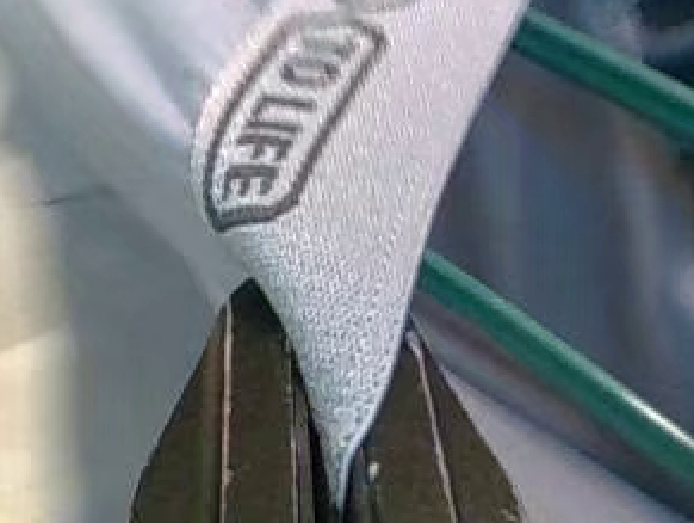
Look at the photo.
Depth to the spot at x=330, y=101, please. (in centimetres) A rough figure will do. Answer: 11
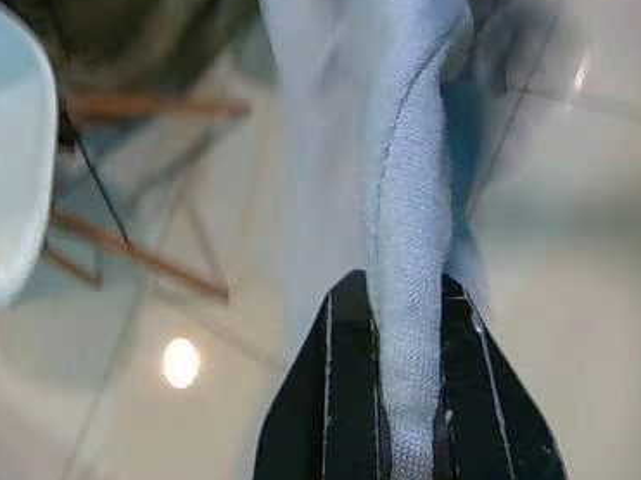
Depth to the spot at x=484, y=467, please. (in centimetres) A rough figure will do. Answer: 7
